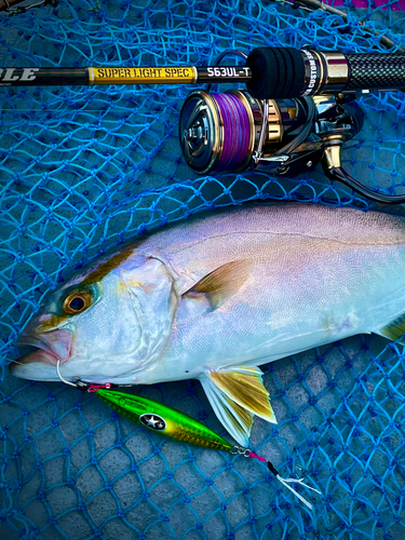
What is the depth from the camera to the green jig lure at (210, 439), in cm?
40.6
